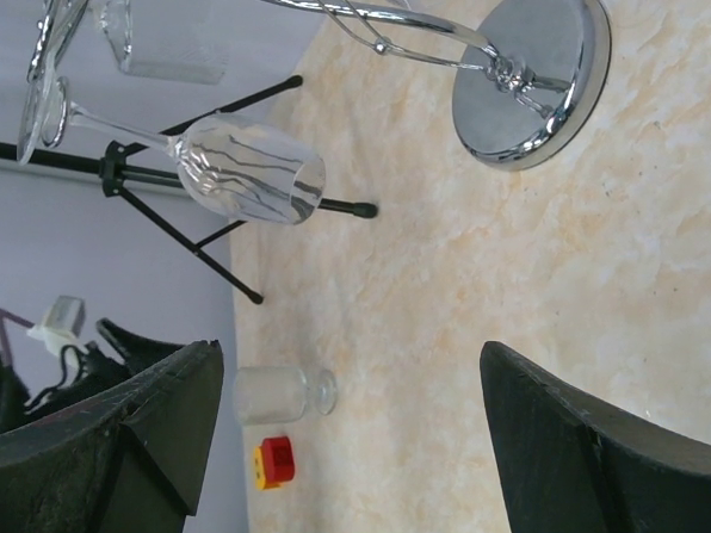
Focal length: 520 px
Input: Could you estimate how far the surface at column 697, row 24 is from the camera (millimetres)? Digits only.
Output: 317
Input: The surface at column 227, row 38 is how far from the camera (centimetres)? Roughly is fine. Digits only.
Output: 78
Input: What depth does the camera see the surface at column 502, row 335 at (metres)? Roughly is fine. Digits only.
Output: 0.42
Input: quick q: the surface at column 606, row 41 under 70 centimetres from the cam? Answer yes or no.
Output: Yes.
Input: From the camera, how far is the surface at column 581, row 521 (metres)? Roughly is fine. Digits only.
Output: 0.08
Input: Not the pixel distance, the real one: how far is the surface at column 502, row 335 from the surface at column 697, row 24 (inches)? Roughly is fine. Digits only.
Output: 10
